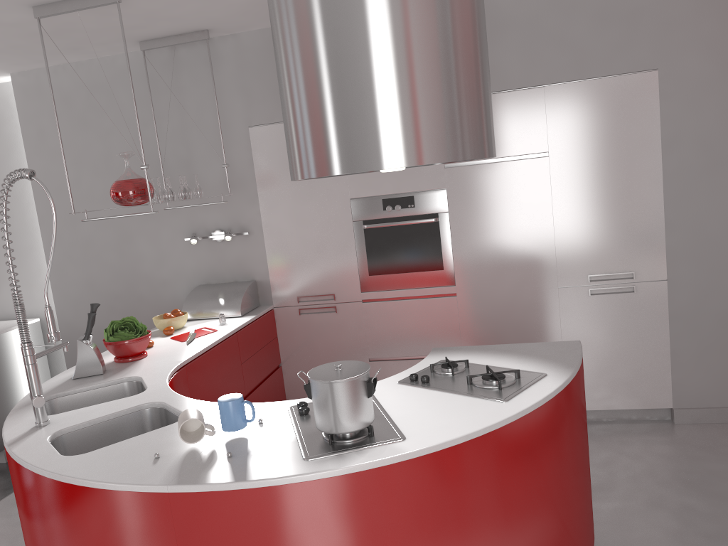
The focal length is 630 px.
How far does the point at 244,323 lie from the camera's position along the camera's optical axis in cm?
368

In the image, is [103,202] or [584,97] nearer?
[584,97]

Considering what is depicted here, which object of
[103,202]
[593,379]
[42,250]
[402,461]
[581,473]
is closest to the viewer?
[402,461]

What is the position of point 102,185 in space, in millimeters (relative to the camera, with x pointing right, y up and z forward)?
(-1771, 589, 4261)

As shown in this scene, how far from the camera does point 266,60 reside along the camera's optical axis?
3.88 metres

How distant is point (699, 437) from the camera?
138 inches

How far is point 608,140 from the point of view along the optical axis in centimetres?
354

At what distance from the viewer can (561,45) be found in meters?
3.51

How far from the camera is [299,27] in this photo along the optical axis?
1.70 metres

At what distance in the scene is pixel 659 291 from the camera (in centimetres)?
362

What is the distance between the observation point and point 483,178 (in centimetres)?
372

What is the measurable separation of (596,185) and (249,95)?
2.16 m

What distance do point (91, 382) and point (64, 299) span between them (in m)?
1.93

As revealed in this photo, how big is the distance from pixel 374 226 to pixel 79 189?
6.80 ft

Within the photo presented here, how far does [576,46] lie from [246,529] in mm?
3042

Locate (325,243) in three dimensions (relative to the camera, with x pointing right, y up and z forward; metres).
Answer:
(-0.25, 0.19, 4.00)

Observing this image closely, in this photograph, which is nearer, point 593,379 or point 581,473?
point 581,473

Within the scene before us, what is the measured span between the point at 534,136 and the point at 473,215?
1.87ft

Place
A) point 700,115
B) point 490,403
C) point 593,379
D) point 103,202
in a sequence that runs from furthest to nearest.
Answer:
point 103,202
point 593,379
point 700,115
point 490,403

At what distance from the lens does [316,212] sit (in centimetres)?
397

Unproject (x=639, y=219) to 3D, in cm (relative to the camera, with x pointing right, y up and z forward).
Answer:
(156, 30, 358)

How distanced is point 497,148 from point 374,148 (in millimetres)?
2178

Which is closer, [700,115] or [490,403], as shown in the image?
[490,403]
